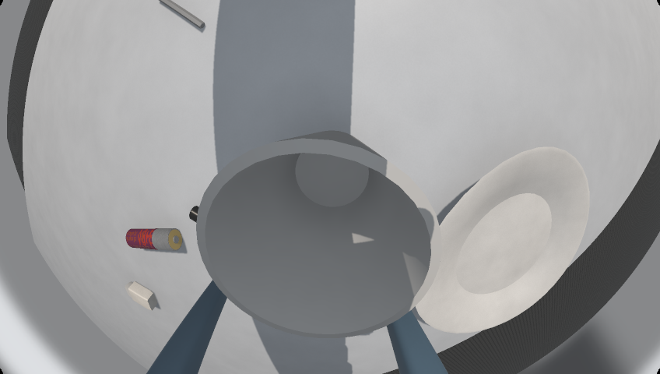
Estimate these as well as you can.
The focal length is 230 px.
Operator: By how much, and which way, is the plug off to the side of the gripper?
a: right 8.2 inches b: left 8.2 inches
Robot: b
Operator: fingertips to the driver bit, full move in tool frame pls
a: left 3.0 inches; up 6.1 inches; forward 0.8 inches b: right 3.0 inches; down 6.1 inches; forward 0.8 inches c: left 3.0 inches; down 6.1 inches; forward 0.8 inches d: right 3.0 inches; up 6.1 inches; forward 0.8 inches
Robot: a
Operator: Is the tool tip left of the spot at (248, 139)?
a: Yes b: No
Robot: b
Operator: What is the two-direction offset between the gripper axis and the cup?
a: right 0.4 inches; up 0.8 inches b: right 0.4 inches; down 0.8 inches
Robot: a
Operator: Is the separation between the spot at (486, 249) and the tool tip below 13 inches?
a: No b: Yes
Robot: b
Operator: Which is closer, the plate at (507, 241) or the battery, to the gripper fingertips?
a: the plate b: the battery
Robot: b
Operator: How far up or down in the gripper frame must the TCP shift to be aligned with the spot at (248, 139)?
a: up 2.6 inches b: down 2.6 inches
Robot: a
